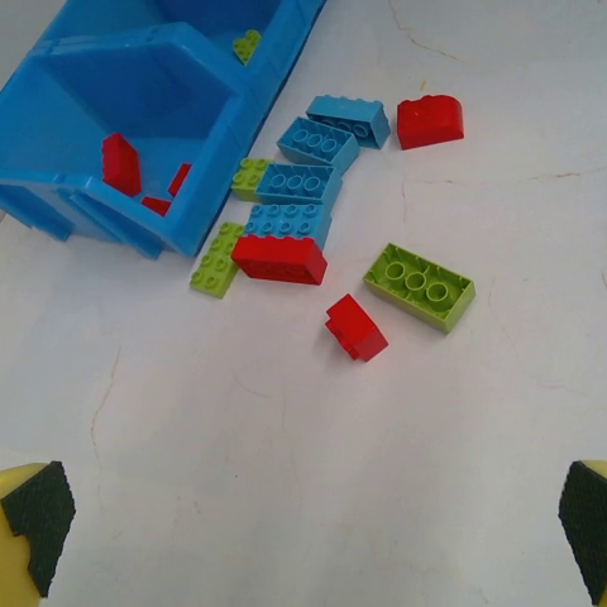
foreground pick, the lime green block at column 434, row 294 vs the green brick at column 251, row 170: lime green block
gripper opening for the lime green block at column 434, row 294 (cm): 3.5
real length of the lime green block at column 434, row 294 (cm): 6.6
